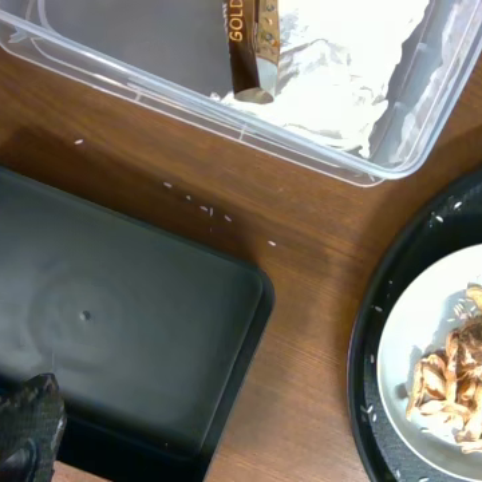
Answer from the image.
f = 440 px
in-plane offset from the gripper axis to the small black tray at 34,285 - left: 8 inches / down: 4 inches
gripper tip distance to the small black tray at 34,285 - 13 inches
